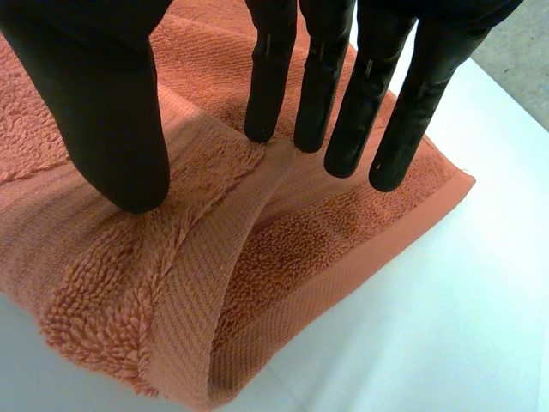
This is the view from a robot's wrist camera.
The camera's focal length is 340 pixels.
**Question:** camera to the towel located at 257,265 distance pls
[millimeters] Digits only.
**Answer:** 132

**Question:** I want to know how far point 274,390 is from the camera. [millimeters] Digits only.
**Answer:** 121

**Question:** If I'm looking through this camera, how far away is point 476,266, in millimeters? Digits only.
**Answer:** 214

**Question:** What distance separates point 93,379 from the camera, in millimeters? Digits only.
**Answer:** 102

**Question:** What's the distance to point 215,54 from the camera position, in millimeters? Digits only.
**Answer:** 176

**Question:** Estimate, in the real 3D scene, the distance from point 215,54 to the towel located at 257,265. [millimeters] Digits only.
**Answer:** 114

